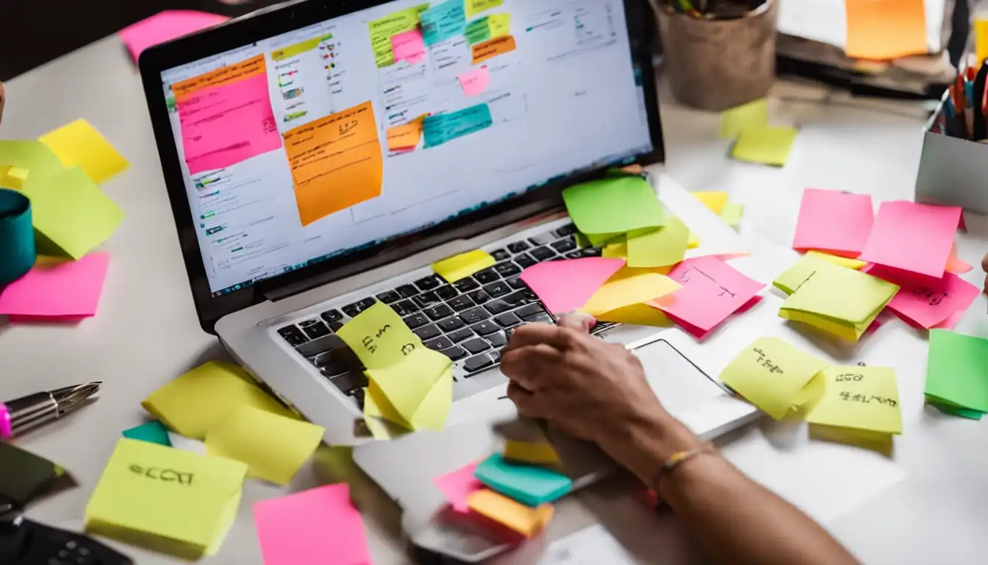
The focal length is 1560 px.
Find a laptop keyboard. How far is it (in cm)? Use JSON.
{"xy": [447, 313], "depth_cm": 99.1}
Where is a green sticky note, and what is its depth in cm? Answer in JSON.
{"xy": [165, 498], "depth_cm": 88.4}
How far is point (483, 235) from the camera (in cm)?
105.9
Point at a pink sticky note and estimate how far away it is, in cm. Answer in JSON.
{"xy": [706, 294], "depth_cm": 100.4}
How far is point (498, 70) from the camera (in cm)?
102.9
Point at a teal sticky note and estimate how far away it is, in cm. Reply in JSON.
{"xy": [522, 480], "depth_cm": 87.1}
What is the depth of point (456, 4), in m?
1.01
